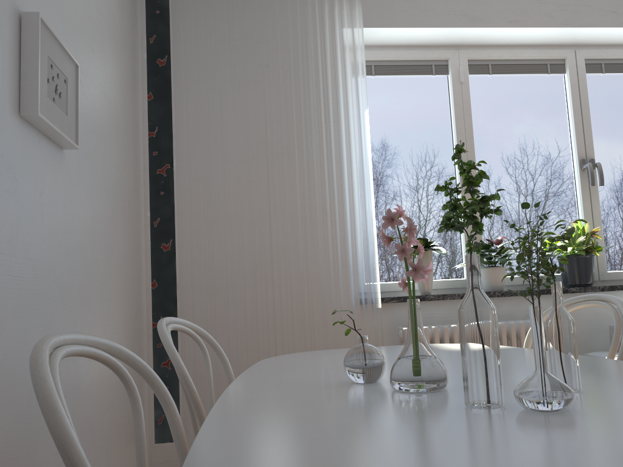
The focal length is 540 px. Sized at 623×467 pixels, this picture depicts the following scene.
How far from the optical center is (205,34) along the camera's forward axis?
9.38 ft

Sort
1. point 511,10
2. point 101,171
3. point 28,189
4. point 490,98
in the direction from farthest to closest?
point 490,98, point 511,10, point 101,171, point 28,189

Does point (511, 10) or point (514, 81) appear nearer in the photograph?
point (511, 10)

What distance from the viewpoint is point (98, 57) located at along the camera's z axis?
207 cm

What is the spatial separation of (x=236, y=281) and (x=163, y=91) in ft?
3.62

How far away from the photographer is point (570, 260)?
3.03m

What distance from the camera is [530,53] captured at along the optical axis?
335 centimetres

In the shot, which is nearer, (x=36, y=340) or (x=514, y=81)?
(x=36, y=340)

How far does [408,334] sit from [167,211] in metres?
2.08

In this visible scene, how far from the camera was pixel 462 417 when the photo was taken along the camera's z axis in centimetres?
76

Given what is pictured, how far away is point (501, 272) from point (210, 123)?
1.76 meters

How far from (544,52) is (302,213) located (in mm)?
1905

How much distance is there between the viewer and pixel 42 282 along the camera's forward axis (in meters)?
1.44

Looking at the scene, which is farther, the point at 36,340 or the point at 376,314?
the point at 376,314

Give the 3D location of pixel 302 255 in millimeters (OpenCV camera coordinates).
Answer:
(-45, 66, 2778)

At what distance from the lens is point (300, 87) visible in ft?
9.49

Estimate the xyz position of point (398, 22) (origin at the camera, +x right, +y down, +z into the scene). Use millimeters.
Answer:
(494, -1251, 3055)

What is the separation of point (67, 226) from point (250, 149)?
133cm

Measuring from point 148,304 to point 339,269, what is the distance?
1.00m

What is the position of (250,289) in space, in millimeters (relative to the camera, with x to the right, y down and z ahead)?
(-310, 235, 2737)

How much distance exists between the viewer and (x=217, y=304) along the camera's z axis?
2.71 metres

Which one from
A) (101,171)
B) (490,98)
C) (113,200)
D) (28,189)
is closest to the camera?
(28,189)

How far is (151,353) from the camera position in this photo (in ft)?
8.97
